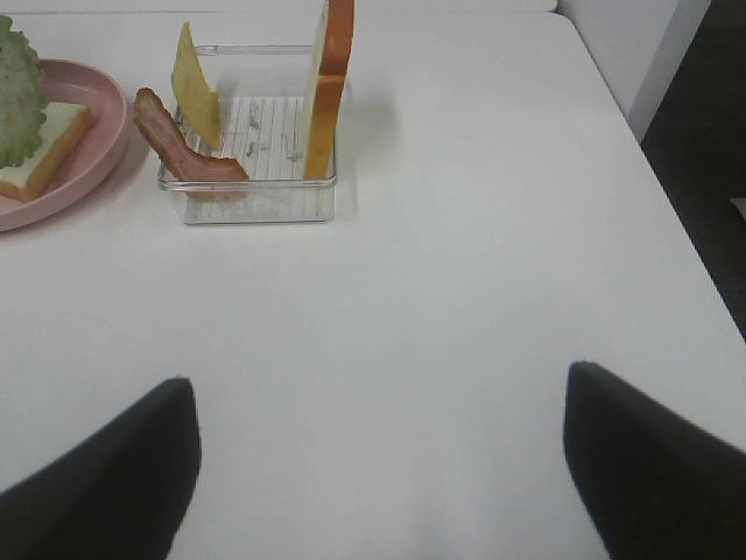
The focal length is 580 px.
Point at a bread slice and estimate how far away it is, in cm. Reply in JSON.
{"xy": [25, 181], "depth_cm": 46.1}
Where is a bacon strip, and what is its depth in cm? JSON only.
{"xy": [190, 166], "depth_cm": 44.7}
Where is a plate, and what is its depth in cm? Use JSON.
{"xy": [71, 82], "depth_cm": 55.9}
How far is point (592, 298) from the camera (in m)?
0.432
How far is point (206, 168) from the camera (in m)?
0.450
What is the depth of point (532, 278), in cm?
44.2
